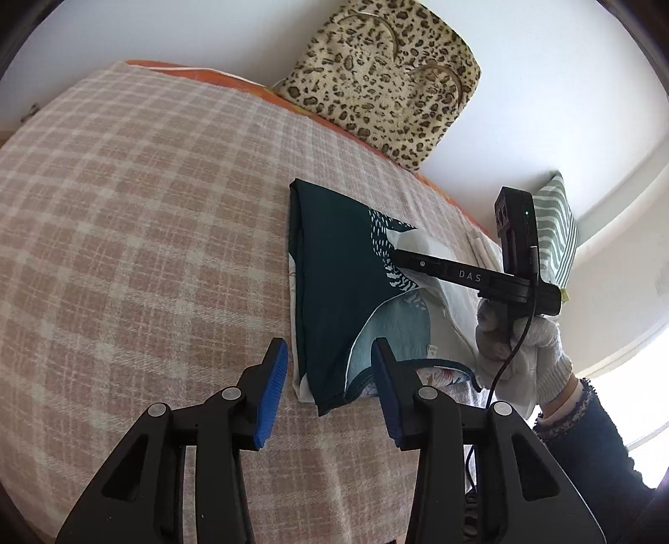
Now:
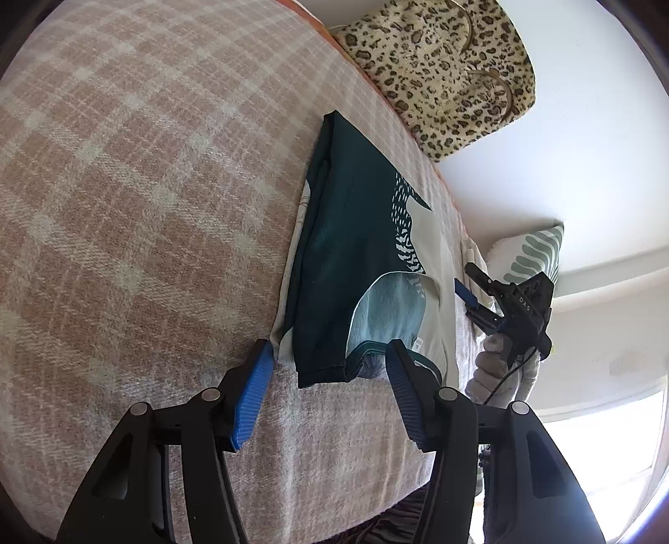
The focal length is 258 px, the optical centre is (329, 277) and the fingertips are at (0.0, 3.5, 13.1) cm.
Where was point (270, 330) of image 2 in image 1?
[291, 380]
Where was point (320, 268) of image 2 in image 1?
[317, 321]
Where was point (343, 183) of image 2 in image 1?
[320, 243]
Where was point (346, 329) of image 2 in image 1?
[345, 363]
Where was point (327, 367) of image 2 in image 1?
[332, 396]
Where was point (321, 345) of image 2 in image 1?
[327, 380]
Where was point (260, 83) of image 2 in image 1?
[225, 182]
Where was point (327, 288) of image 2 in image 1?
[326, 336]
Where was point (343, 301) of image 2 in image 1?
[342, 342]
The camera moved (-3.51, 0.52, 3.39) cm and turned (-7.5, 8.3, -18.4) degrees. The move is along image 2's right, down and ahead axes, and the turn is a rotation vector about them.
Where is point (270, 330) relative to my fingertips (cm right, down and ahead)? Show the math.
Same point in image 1: (291, 380)
Lens distortion: too large to triangulate
Depth by eye: about 12.9 cm
Right of the camera = (x - centre x) * depth / focal length = (270 - 329) * 12.9 / 258 = -3.0 cm
Down from the camera = (y - centre y) * depth / focal length = (330 - 277) * 12.9 / 258 = 2.7 cm
Offset = (right, down, depth) - fingertips = (-3.0, 2.7, 12.9) - (0.0, 3.5, 13.1) = (-3.0, -0.8, -0.2) cm
Between the fingers? maybe
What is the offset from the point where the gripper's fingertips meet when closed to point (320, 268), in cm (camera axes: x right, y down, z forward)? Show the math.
Same point in image 1: (317, 321)
Lens distortion: small
Corrected for the turn = (317, 321) rotated by (7.5, -8.3, 18.4) degrees = (272, 276)
Shift in x = 272 - 320 = -48 px
Pixels from centre = 272 - 329 = -57 px
Depth = (focal length * move right - pixels from centre * move ahead) / shift = (258 * (-3.51) - (-57) * 3.39) / (-48) = (-905.58 - (-193.23)) / (-48) = -712.35 / (-48) = 14.8 cm
Right of the camera = (x - centre x) * depth / focal length = (320 - 329) * 14.8 / 258 = -0.5 cm
Down from the camera = (y - centre y) * depth / focal length = (268 - 277) * 14.8 / 258 = -0.5 cm
Offset = (right, down, depth) - fingertips = (-0.5, -0.5, 14.8) - (0.0, 3.5, 13.1) = (-0.5, -4.0, 1.7) cm
Between the fingers? no
